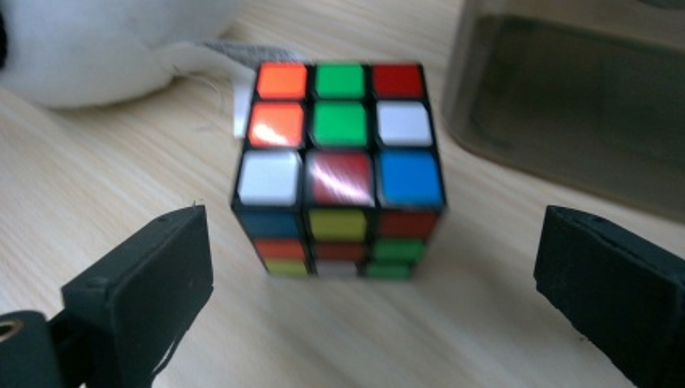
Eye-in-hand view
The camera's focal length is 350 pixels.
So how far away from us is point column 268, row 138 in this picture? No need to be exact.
101 millimeters

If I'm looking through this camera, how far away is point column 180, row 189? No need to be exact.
158 millimeters

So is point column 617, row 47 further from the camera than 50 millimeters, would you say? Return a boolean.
true

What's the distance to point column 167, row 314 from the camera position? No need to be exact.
68 millimeters

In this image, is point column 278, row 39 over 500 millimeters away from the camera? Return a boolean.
false

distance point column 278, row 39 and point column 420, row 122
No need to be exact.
144 millimeters

